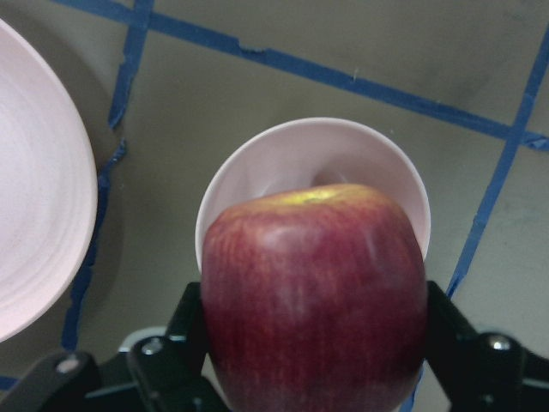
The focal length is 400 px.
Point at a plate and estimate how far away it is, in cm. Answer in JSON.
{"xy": [48, 176], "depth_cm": 22.0}
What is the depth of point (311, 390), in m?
0.12
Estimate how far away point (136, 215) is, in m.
0.24
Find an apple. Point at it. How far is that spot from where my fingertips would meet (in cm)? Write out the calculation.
Where the fingertips would meet: at (310, 301), depth ≈ 15.9 cm
Apple: at (313, 291), depth ≈ 11.6 cm
Ahead = object depth - fingertip depth = 11.6 - 15.9 = -4.3 cm
Right of the fingertips ≈ -0.2 cm
Down from the fingertips ≈ -1.4 cm
Total distance = √(ahead² + right² + down²) = √((-4.3)² + (-0.2)² + (-1.4)²) = 4.5 cm
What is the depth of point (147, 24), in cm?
21.6
